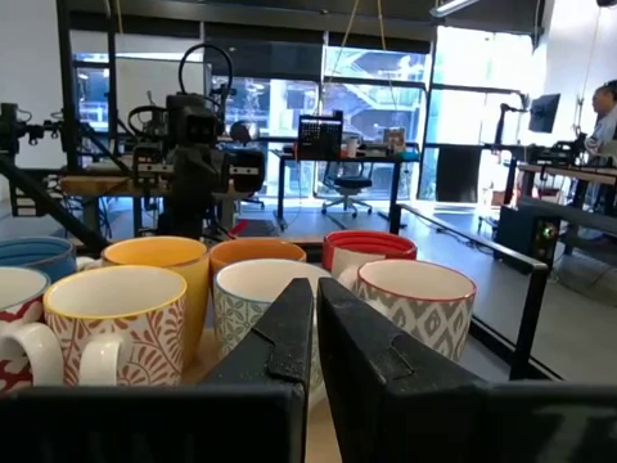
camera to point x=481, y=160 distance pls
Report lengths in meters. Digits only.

4.57

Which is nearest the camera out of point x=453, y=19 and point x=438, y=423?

point x=438, y=423

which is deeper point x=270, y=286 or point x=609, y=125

point x=609, y=125

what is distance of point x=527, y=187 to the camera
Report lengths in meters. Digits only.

3.67

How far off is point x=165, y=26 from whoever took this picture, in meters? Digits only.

3.89

